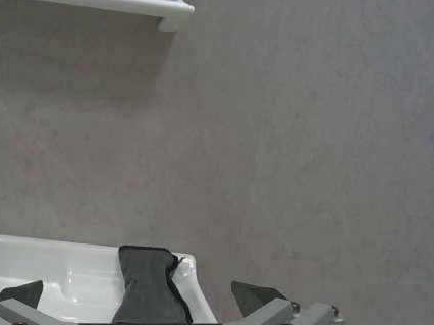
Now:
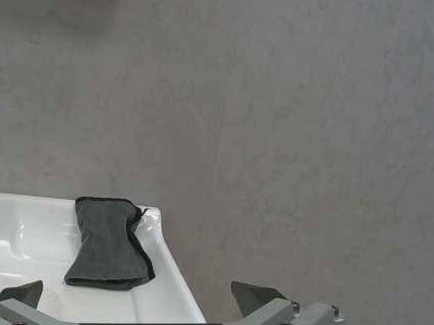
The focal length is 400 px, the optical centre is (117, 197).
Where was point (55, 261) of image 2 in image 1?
[101, 304]
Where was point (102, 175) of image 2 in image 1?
[142, 225]
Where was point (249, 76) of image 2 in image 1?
[275, 137]
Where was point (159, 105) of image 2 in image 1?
[194, 163]
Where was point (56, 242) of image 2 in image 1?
[102, 286]
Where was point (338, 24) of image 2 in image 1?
[357, 91]
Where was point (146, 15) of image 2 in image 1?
[182, 86]
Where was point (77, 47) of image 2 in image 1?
[122, 114]
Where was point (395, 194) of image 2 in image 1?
[418, 242]
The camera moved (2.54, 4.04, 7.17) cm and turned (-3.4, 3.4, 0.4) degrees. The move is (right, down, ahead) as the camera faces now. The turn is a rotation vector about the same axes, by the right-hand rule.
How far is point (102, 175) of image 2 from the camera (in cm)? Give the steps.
In image 1: (142, 225)
Lens distortion: small
Without the rotation = (142, 225) rotated by (3.4, -3.4, -0.4) degrees = (118, 201)
Shift in y = 201 - 175 = 26 px
Pixels from centre = 201 - 197 = 4 px
Depth = (focal length × move down - pixels from centre × move ahead) / shift = (400 × 4.04 - 4 × 7.17) / 26 = (1616 - 28.68) / 26 = 1587.32 / 26 = 61.1 cm
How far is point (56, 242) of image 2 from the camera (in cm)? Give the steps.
In image 1: (102, 286)
Lens distortion: small
Without the rotation = (102, 286) rotated by (3.4, -3.4, -0.4) degrees = (79, 262)
Shift in x = 79 - 56 = 23 px
Pixels from centre = 79 - 117 = -38 px
Depth = (focal length × move right - pixels from centre × move ahead) / shift = (400 × 2.54 - (-38) × 7.17) / 23 = (1016 - (-272.46)) / 23 = 1288.46 / 23 = 56.0 cm
